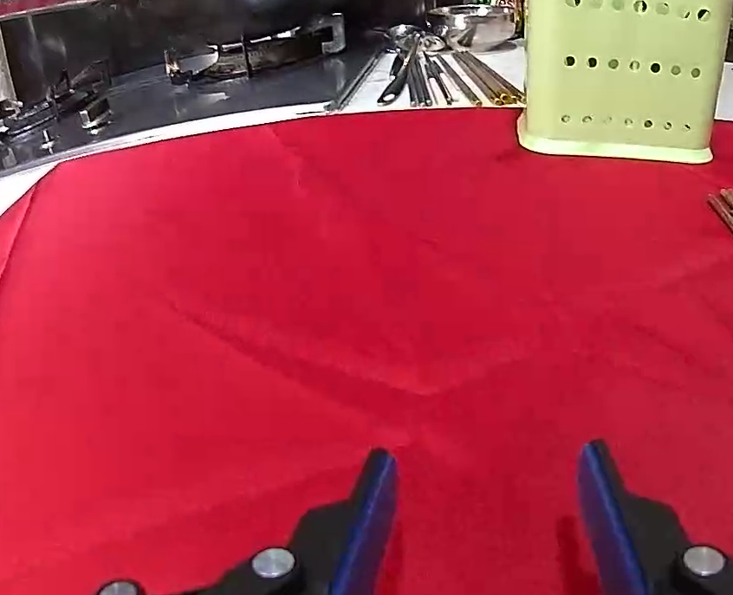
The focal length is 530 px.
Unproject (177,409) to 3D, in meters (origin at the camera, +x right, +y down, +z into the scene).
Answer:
(-0.075, 0.041, 0.196)

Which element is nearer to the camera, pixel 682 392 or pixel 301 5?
pixel 682 392

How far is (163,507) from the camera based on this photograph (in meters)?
0.161

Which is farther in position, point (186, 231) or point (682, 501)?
point (186, 231)

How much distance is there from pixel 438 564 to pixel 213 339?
0.454 ft

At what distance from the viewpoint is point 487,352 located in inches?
7.70

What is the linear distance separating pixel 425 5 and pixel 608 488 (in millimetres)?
832

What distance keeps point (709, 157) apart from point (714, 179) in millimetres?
33

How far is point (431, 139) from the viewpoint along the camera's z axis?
374 mm

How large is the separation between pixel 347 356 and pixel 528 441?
7.7 cm

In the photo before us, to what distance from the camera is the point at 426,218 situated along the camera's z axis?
0.282 metres

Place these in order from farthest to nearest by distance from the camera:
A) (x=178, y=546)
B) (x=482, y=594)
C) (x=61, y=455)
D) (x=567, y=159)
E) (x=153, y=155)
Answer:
(x=153, y=155), (x=567, y=159), (x=61, y=455), (x=178, y=546), (x=482, y=594)

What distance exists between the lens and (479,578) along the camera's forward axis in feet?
0.417

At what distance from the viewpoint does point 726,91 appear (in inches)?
18.95

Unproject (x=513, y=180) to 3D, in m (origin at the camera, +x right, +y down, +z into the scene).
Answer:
(0.086, -0.072, 0.308)

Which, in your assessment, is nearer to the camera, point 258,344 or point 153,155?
point 258,344

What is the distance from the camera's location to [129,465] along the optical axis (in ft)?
0.582

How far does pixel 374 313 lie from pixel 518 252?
3.02 inches

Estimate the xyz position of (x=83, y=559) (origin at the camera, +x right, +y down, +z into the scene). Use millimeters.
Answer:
(-101, 83, 148)

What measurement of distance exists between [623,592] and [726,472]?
0.321 ft

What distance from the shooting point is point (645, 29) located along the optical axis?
0.270 metres

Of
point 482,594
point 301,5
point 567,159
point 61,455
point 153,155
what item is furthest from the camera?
point 301,5

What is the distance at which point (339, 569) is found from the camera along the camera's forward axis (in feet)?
0.256
